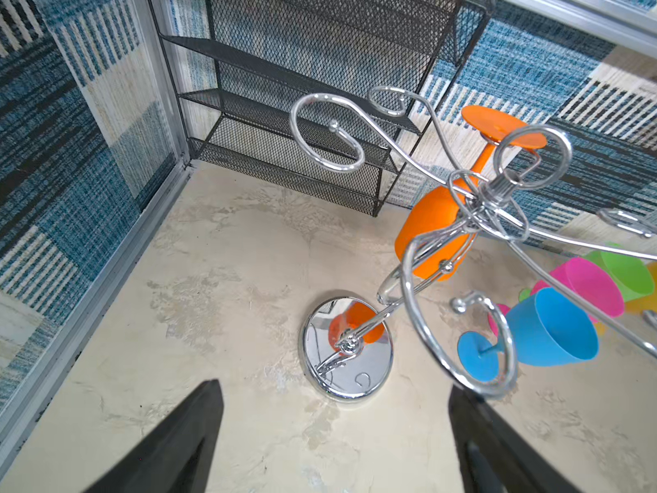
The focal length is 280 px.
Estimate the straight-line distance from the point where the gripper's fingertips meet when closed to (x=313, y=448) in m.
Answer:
0.330

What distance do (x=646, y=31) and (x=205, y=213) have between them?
25.51 inches

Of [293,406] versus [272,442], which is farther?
[293,406]

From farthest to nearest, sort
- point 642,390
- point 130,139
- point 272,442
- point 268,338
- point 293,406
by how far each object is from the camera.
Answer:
1. point 642,390
2. point 130,139
3. point 268,338
4. point 293,406
5. point 272,442

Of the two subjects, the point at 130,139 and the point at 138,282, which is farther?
the point at 130,139

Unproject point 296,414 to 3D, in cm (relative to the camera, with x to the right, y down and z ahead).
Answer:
(-4.2, 21.0, 37.6)

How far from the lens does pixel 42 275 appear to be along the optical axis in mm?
363

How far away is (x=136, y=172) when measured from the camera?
1.612ft

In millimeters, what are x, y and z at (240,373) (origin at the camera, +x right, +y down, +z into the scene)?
(-121, 163, 387)

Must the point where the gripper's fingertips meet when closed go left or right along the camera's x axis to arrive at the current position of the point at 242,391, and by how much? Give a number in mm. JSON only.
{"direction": "left", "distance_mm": 116}

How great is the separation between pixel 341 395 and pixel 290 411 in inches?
2.76

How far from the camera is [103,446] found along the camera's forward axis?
323mm

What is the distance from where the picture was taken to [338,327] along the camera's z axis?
1.400 feet

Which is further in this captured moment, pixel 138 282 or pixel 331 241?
pixel 331 241

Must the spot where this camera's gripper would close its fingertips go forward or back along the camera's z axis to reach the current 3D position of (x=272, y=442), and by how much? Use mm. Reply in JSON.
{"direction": "forward", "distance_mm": 261}

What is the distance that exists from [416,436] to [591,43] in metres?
0.558

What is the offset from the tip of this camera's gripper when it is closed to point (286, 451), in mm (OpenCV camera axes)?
(-53, 193, 259)

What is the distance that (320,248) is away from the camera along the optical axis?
51.6 centimetres

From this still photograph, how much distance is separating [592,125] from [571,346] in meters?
0.342

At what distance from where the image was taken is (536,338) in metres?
0.334

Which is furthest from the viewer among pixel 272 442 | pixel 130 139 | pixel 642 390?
pixel 642 390

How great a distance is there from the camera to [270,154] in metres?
0.560

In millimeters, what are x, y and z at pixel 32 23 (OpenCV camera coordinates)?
(-299, -212, 277)

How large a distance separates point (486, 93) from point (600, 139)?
219 mm

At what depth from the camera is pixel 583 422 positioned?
0.452 metres

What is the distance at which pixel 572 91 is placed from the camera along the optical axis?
0.410 metres

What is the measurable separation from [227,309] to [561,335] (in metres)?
0.472
